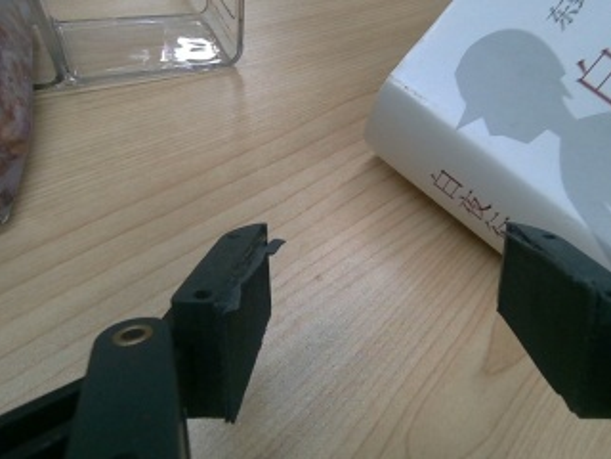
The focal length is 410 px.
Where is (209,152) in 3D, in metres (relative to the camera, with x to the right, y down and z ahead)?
(-0.041, -0.034, 0.183)

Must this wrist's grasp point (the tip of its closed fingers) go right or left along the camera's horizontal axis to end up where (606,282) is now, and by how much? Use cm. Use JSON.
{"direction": "right", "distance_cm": 2.4}

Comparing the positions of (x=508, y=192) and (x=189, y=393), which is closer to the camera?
(x=189, y=393)

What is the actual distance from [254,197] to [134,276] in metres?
0.054

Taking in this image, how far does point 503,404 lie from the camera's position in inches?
5.38

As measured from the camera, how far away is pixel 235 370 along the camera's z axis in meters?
0.079

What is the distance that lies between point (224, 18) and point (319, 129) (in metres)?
0.091

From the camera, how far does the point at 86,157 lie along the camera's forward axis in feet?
0.569

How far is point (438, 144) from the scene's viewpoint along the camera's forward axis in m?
0.159

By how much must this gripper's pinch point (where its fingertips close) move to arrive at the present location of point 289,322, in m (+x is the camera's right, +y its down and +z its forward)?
(-0.026, 0.026, 0.034)

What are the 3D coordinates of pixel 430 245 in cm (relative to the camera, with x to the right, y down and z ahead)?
(5.3, 0.7, 17.0)

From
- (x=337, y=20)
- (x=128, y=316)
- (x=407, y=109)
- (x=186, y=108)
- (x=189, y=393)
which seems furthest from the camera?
(x=337, y=20)

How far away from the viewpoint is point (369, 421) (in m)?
0.130

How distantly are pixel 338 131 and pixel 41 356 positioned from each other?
0.482 ft

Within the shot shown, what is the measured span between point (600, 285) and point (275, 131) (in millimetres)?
160

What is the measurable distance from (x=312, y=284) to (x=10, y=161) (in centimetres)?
11.7

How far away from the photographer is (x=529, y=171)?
14.5cm

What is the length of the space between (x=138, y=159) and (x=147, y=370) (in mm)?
131

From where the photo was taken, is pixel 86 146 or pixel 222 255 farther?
pixel 86 146

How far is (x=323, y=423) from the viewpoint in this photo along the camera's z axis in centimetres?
12.8

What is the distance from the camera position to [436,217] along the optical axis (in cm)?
17.9

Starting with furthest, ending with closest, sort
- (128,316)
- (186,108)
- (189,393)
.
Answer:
(186,108)
(128,316)
(189,393)

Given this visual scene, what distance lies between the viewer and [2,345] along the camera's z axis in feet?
0.429

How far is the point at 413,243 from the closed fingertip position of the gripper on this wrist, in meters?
0.064

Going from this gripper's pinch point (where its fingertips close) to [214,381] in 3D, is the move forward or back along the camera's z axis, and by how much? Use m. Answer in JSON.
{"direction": "back", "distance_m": 0.036}

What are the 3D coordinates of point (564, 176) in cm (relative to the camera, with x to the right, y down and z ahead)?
(9.5, -1.9, 14.3)
